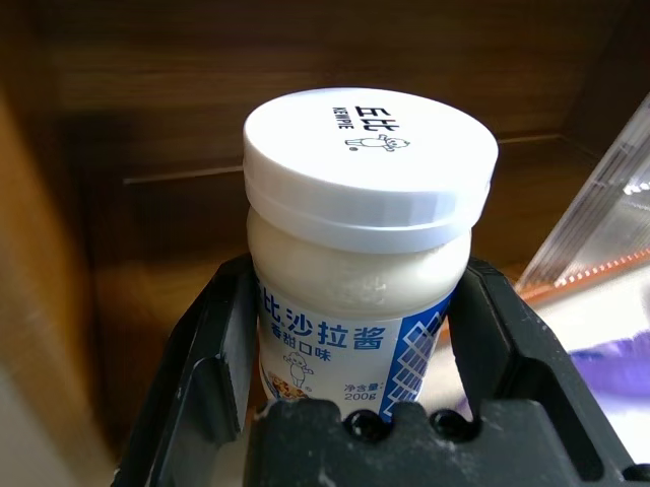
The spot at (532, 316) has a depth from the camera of 0.076 metres.
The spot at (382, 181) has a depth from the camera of 0.062 metres.
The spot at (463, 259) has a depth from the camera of 0.081 metres.
